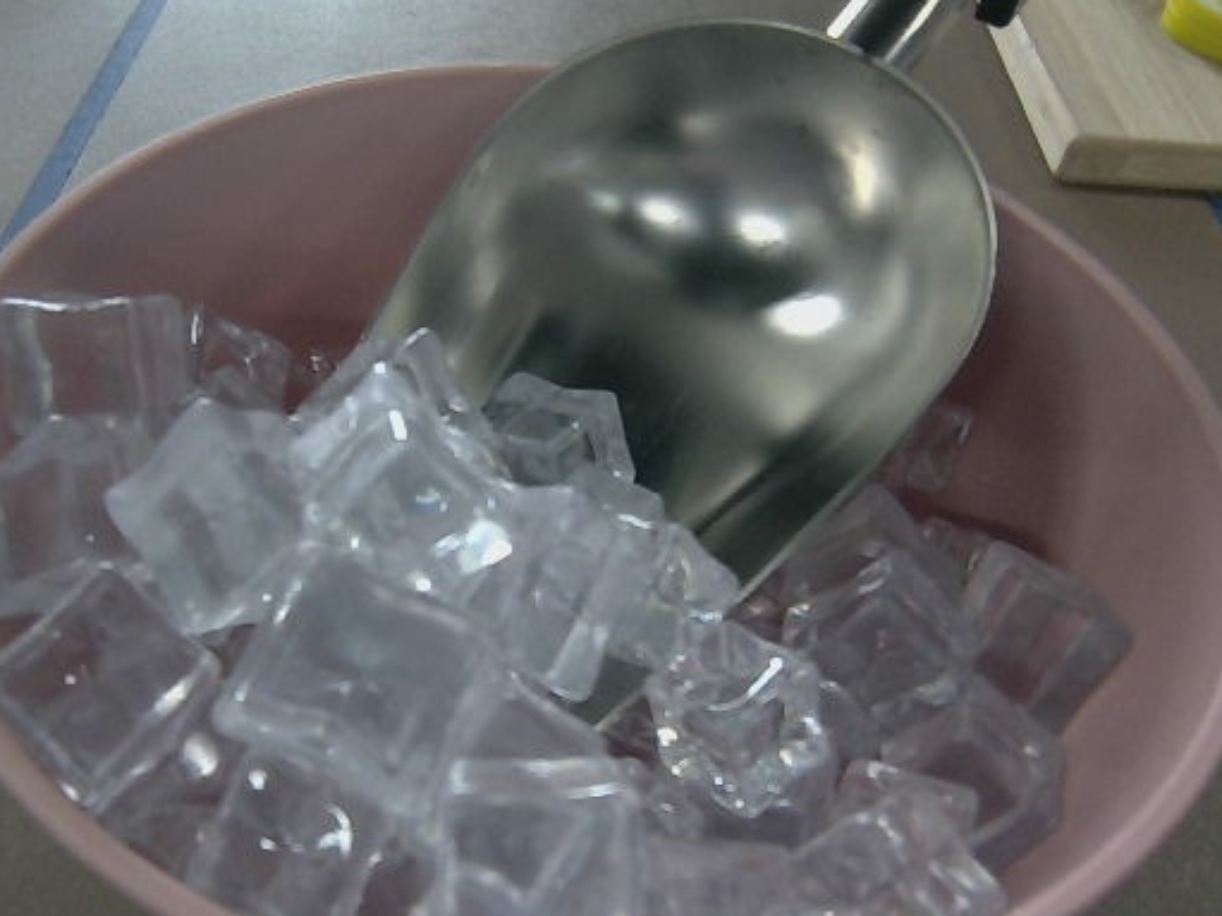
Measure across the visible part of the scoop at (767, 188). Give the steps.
Actual span ≈ 9.1 cm
Opposite edges: (576, 60), (978, 330)
Span in the image = √((978 - 576)² + (330 - 60)²) = 484 px
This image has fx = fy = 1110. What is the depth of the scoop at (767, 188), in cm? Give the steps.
Distance from the camera = focal length · actual span / span in the image = 1110 · 9.1 / 484 = 20.9 cm
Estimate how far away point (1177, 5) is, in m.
0.419
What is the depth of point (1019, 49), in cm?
42.2
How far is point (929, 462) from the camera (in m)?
0.226
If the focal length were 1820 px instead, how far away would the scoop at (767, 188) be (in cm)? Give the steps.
Distance from the camera = focal length · actual span / span in the image = 1820 · 9.1 / 484 = 34.2 cm
